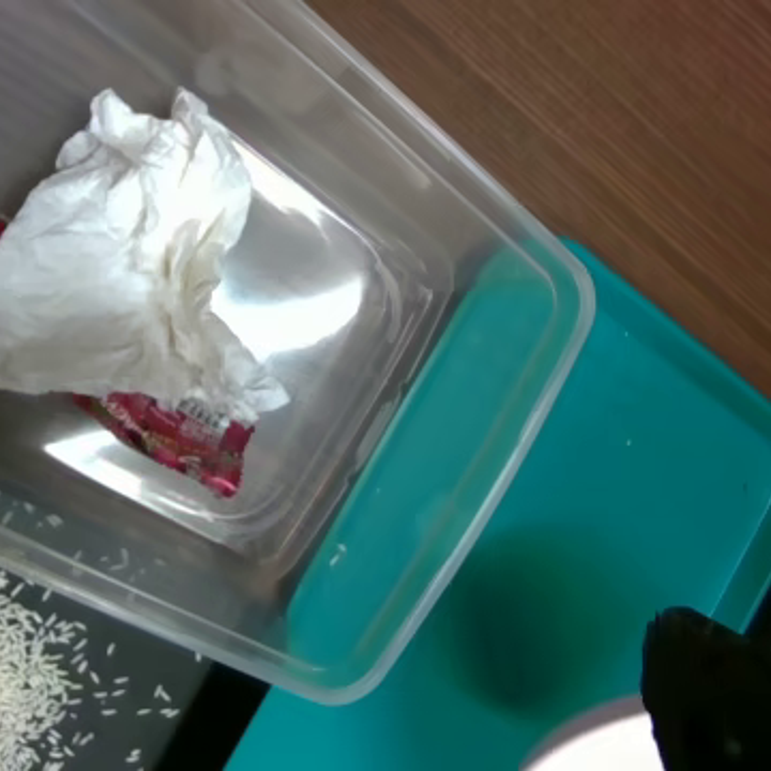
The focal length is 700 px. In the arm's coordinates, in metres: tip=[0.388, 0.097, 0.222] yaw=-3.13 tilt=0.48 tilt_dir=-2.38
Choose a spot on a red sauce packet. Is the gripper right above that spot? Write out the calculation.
Red sauce packet: pixel (187, 437)
Spot straight below the gripper: (143, 412)
Error right in the picture ~ 0.018 m
Error up in the picture ~ -0.012 m
Picture right, in the arm's axes = (cos(yaw), sin(yaw)) = (cos(-3.13), sin(-3.13)) = (-1.000, -0.012)
Picture up, in the arm's axes = (-sin(yaw), cos(yaw)) = (0.012, -1.000)
Move = error right * picture right + error up * picture up = 0.018 * (-1.000, -0.012) + (-0.012) * (0.012, -1.000) = (-0.018, 0.012) m
Target = tip + move = (0.388, 0.097) + (-0.018, 0.012) = (0.370, 0.109) m
Distance to move = sqrt((-0.018)**2 + 0.012**2) = 0.022 m
Lined up (within 0.02 m)? 0.022 >= 0.02, so no
